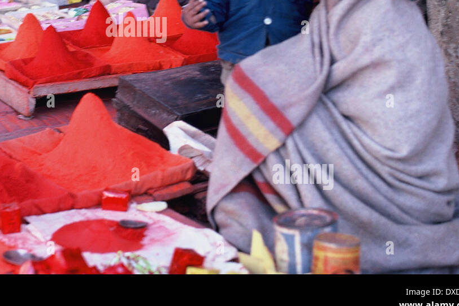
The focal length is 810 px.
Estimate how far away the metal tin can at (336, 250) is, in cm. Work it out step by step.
Edges: (312, 253), (360, 253)
Actual span ≈ 13.2 cm
Span in pixels = 360 - 312 = 48 px
Depth = focal length * actual span / span in pixels = 810 * 13.2 / 48 = 222.8 cm
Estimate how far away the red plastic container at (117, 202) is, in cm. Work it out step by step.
Edges: (101, 200), (130, 200)
Actual span ≈ 11.1 cm
Span in pixels = 130 - 101 = 29 px
Depth = focal length * actual span / span in pixels = 810 * 11.1 / 29 = 310.0 cm
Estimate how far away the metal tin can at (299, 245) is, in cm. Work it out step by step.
Edges: (304, 208), (304, 274)
Actual span ≈ 19.0 cm
Span in pixels = 274 - 208 = 66 px
Depth = focal length * actual span / span in pixels = 810 * 19.0 / 66 = 233.2 cm
